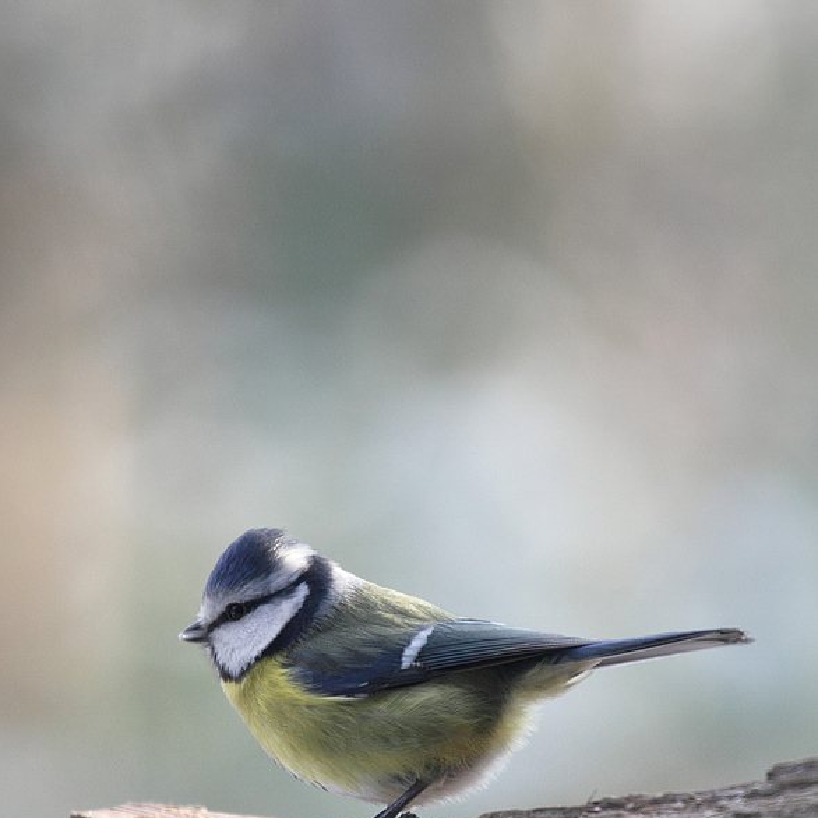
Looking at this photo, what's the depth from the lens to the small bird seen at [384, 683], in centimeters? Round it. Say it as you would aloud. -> Thirty-five centimetres.
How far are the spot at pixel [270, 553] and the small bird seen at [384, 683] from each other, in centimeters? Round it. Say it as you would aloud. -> Four centimetres.
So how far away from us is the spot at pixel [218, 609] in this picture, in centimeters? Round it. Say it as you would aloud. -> Thirty-eight centimetres.
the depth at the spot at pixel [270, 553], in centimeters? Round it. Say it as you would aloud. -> Thirty-eight centimetres.
